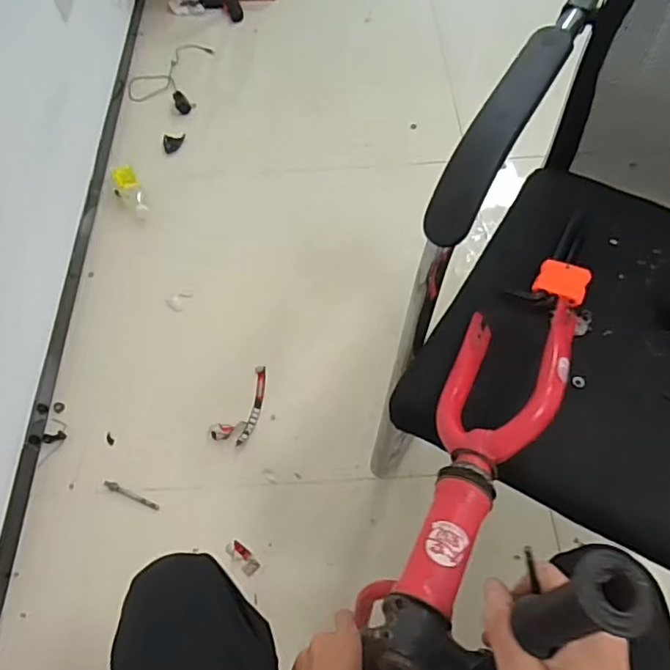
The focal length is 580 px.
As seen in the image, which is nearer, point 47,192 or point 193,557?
point 193,557

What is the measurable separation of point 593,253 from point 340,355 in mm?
569

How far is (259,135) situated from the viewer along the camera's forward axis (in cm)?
149.4

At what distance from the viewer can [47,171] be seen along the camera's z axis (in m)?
1.143

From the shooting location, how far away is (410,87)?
1.545 meters

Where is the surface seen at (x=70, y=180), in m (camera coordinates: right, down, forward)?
(-0.574, -0.335, 1.253)

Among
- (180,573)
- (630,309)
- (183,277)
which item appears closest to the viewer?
(180,573)

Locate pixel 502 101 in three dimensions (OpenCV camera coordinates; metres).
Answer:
(0.160, -0.224, 0.553)

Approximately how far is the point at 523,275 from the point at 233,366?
0.648 meters

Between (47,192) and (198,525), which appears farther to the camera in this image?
(47,192)

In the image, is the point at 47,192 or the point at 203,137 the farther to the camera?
the point at 203,137

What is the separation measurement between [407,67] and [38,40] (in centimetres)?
91.3

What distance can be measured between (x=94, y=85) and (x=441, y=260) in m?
1.226

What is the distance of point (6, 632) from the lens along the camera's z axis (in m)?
0.910

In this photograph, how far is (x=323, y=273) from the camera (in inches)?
49.56

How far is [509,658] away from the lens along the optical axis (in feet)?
1.070

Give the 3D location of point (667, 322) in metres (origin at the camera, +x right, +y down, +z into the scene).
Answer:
(0.373, -0.014, 0.647)

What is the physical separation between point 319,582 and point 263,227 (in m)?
0.760

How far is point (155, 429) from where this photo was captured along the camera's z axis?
3.557 feet

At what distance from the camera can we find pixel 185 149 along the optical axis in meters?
1.492

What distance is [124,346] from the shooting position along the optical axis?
1171 millimetres

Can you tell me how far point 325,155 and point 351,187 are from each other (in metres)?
0.126

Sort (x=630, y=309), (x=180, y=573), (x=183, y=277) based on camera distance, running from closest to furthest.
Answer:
(x=180, y=573) → (x=630, y=309) → (x=183, y=277)
